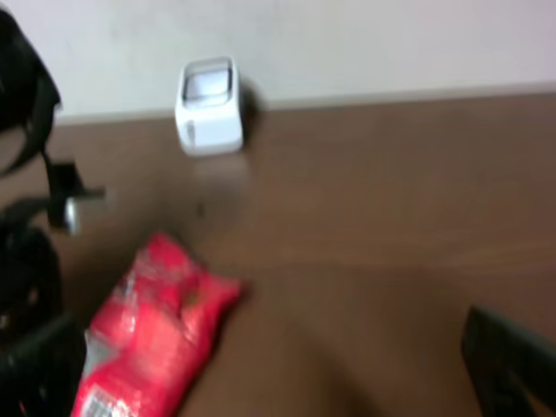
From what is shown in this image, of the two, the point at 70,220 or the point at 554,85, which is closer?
the point at 70,220

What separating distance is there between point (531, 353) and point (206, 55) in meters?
0.592

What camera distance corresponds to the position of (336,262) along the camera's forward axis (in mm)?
327

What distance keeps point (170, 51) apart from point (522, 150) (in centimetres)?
50.2

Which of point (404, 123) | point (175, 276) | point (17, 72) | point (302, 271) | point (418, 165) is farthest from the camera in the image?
point (404, 123)

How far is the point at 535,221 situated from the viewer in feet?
1.078

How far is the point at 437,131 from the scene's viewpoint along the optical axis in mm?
475

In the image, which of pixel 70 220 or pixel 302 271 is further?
pixel 302 271

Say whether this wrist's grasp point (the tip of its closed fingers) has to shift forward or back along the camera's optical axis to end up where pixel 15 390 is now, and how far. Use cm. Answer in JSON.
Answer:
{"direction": "back", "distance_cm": 2.8}

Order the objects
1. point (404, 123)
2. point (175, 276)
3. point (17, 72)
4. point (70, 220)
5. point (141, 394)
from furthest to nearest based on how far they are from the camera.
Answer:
1. point (404, 123)
2. point (175, 276)
3. point (70, 220)
4. point (141, 394)
5. point (17, 72)

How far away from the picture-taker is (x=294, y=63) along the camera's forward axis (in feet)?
1.830

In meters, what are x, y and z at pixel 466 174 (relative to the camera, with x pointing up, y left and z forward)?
(0.036, -0.196, 0.397)

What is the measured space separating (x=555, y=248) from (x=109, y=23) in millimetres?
643

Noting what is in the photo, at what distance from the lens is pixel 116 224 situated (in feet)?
1.393

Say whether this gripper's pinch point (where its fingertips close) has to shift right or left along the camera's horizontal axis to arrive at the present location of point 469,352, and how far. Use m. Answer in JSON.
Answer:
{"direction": "right", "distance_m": 0.050}

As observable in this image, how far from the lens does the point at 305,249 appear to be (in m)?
0.346

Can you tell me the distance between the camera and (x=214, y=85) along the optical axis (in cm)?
52.0

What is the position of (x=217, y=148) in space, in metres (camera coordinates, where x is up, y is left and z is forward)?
(0.081, 0.083, 0.508)

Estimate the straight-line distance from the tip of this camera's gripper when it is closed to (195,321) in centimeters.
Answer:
18.5

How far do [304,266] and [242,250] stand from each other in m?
0.064

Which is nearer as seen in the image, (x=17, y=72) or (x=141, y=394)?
(x=17, y=72)

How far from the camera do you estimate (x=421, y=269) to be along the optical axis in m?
0.308

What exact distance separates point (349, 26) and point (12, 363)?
1.786ft

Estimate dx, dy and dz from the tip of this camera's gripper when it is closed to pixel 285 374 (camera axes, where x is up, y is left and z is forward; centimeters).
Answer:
(-7.8, -0.8, 15.9)

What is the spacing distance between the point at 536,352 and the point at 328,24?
0.527m

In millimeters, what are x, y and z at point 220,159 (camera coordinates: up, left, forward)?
(66, 78, 506)

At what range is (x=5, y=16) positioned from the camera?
0.666ft
